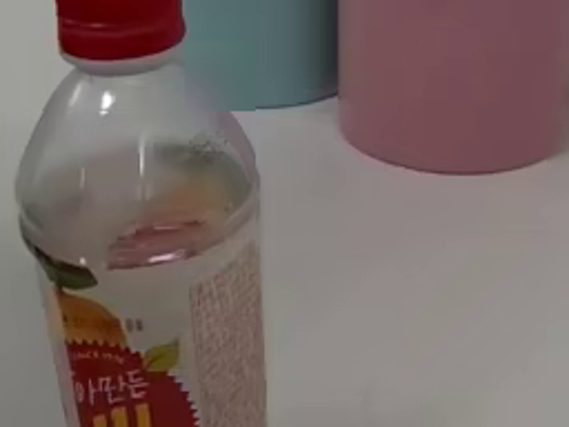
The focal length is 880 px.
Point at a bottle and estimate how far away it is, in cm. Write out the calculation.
Position in the image: (145, 290)
Edge pixels: (39, 275), (259, 268)
Size in pixels = √((259 - 39)² + (275 - 268)²) = 220 px
True size ≈ 6.1 cm
Depth = focal length · true size / size in pixels = 880 · 6.1 / 220 = 24.4 cm
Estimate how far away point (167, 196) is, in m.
0.218
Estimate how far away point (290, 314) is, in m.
0.432
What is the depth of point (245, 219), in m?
0.234
